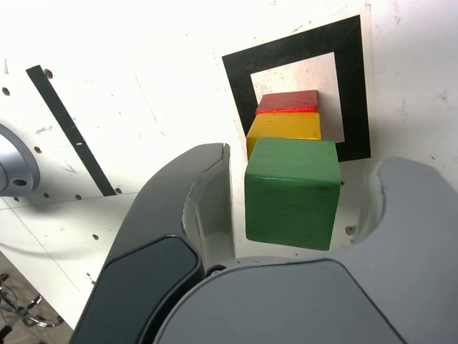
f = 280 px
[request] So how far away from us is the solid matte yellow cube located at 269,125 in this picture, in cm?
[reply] around 17.0 cm
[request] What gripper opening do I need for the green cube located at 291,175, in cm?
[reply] around 3.8 cm
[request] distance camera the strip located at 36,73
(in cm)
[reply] around 26.3 cm
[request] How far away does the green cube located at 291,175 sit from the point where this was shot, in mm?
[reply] around 116 mm
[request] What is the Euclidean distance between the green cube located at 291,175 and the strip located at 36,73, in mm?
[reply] around 272 mm
